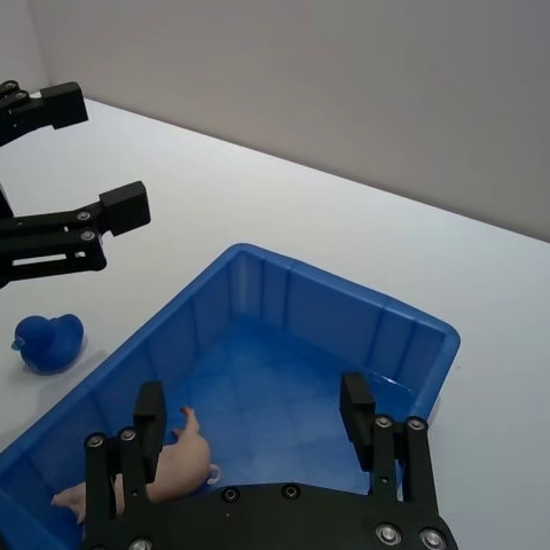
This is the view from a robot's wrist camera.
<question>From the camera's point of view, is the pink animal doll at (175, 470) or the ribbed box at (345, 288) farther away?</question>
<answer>The ribbed box is more distant.</answer>
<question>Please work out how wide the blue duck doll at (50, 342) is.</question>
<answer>I'd estimate 5.2 cm.</answer>
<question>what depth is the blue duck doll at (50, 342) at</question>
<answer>About 34.5 cm.</answer>
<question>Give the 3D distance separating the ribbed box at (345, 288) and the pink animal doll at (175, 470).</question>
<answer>roughly 16.4 cm</answer>
